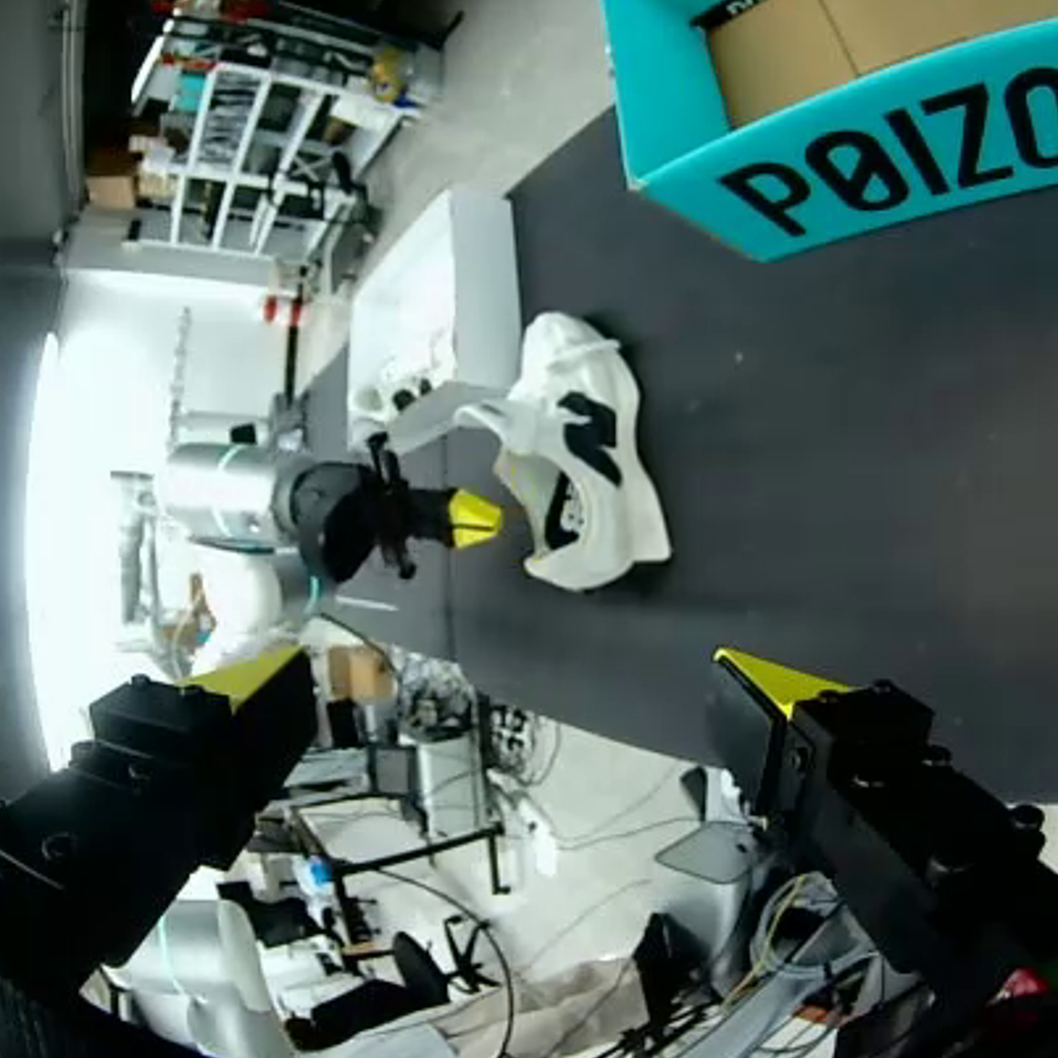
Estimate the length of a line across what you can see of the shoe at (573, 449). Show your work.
Physical span: about 13.5 cm
Edges: (504, 481), (636, 422)
Span in the image = sqrt((636 - 504)^2 + (481 - 422)^2) = 145 px
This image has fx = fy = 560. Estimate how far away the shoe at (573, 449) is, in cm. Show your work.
Distance from the camera = focal length * physical span / span in the image = 560 * 13.5 / 145 = 52.1 cm
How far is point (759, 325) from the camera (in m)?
0.415
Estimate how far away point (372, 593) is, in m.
1.083
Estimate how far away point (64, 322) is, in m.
3.768
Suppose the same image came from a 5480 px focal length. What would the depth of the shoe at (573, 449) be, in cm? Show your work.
Distance from the camera = focal length * physical span / span in the image = 5480 * 13.5 / 145 = 510.2 cm
